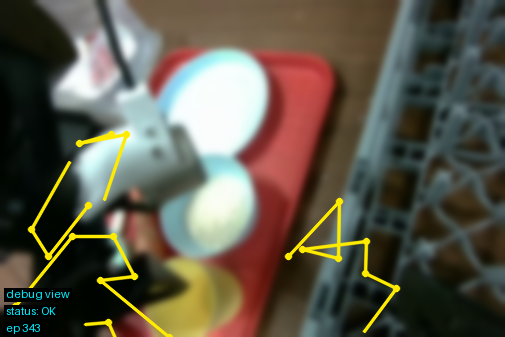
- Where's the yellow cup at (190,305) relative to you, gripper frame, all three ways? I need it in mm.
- 68 mm to the left, 200 mm down, 164 mm forward.
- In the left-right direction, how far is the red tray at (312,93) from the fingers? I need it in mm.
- 73 mm to the right.
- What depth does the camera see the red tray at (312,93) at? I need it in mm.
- Approx. 382 mm.
